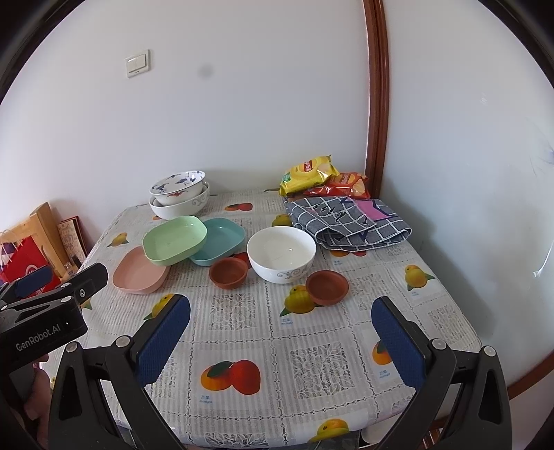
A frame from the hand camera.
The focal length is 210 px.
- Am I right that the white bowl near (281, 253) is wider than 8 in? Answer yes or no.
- no
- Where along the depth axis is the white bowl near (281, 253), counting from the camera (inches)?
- about 16.4 in
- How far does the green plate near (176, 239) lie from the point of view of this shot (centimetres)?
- about 44.5 cm
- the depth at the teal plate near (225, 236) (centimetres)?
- about 49.8 cm
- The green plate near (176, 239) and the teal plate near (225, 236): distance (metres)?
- about 0.120 m
